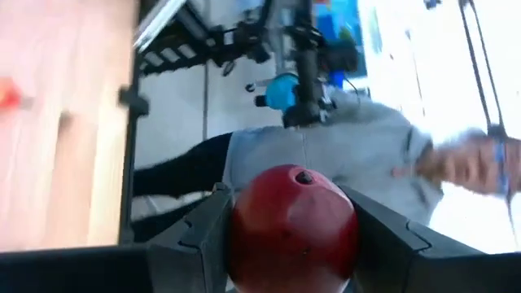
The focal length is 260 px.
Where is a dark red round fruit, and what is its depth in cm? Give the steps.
Location: (293, 224)
Endpoints: (230, 228), (357, 228)
Size in pixels = 357 - 230 = 127 px
Actual size ≈ 3.9 cm
Distance = focal length · actual size / size in pixels = 260 · 3.9 / 127 = 8.0 cm
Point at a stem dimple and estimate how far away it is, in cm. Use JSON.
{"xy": [303, 176], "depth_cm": 8.3}
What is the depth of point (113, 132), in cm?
31.9
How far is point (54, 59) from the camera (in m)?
0.26
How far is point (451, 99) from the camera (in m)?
2.32
